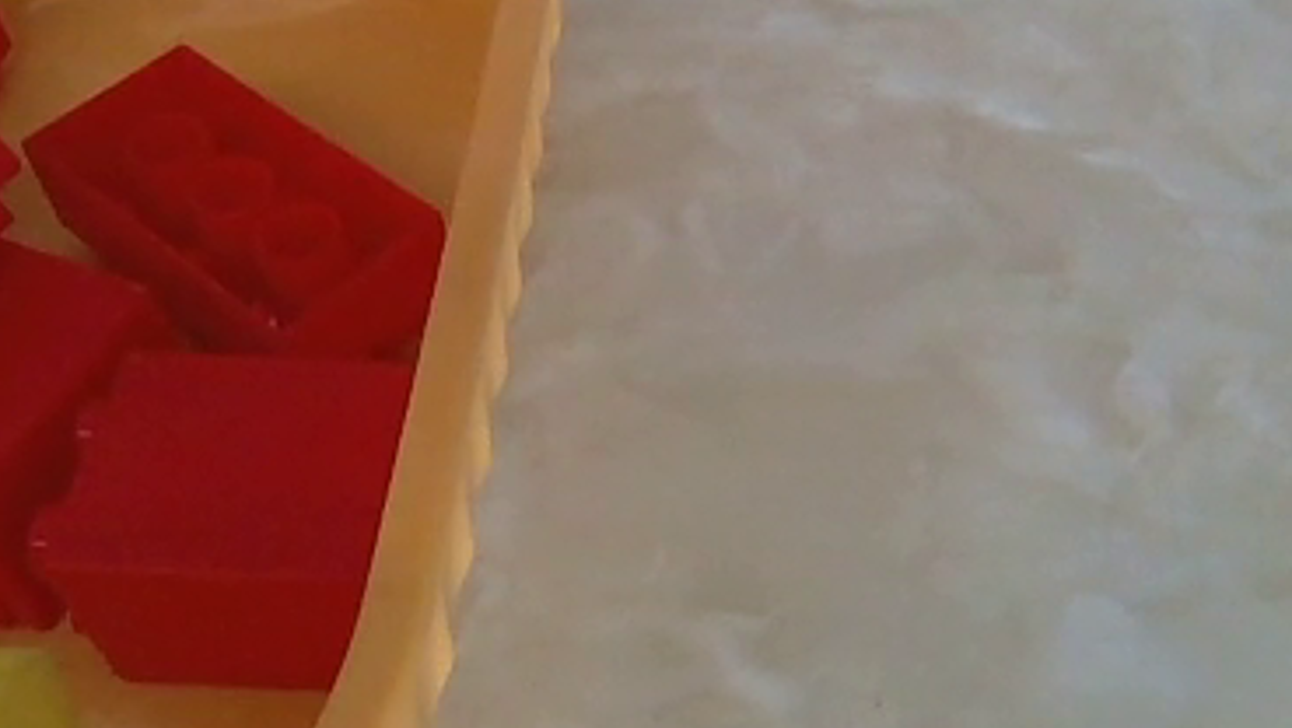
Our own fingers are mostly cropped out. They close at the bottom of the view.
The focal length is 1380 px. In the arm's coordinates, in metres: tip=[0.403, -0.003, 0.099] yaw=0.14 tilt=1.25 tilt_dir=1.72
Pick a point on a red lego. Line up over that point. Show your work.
Red lego: pixel (204, 551)
Going straight down, the gripper lands: below the image
Error right in the image: about -0.065 m
Error up in the image: about 0.045 m
Image right, in the arm's axes = (cos(yaw), sin(yaw)) = (cos(0.14), sin(0.14)) = (0.990, 0.140)
Image up, in the arm's axes = (-sin(yaw), cos(yaw)) = (-0.140, 0.990)
Move = error right * image right + error up * image up = -0.065 * (0.990, 0.140) + 0.045 * (-0.140, 0.990) = (-0.071, 0.035) m
Target = tip + move = (0.403, -0.003) + (-0.071, 0.035) = (0.332, 0.032) m
Length of the move = sqrt((-0.071)^2 + 0.035^2) = 0.079 m
Lined up to begin with (within 0.02 m)? 0.079 >= 0.02, so no
